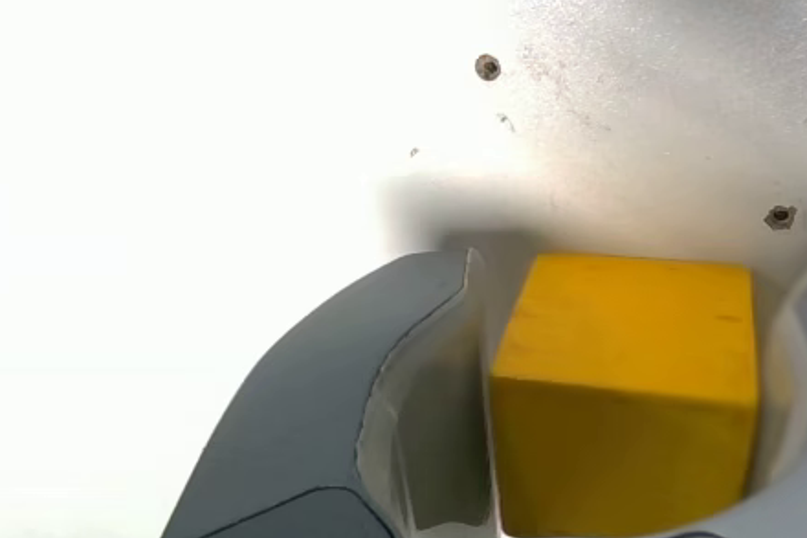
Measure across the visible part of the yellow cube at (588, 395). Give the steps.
Actual span ≈ 3.9 cm
Endpoints: (492, 395), (758, 395)
Apparent span = 758 − 492 = 266 px
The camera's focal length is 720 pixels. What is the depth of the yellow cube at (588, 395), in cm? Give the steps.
Distance = focal length × actual span ÷ apparent span = 720 × 3.9 ÷ 266 = 10.6 cm
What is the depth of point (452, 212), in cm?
14.3
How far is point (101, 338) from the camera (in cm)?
19.6
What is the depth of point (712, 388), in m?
0.104
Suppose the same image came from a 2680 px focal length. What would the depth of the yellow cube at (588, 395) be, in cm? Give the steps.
Distance = focal length × actual span ÷ apparent span = 2680 × 3.9 ÷ 266 = 39.3 cm
